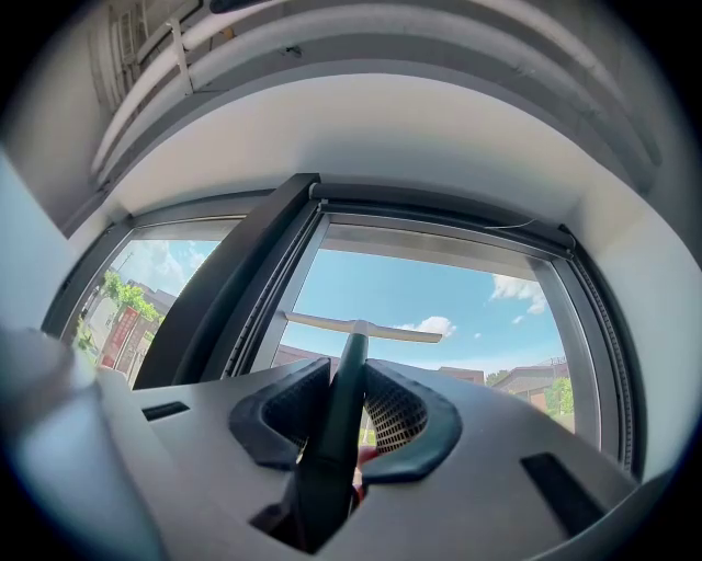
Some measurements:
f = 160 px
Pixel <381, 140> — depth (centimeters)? 34 cm.
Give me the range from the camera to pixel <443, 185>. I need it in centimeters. 39 cm.
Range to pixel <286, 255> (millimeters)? 271 mm.
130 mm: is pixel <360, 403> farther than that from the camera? No.
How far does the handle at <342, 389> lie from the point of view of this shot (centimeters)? 9 cm.
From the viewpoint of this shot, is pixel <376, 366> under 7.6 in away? Yes.
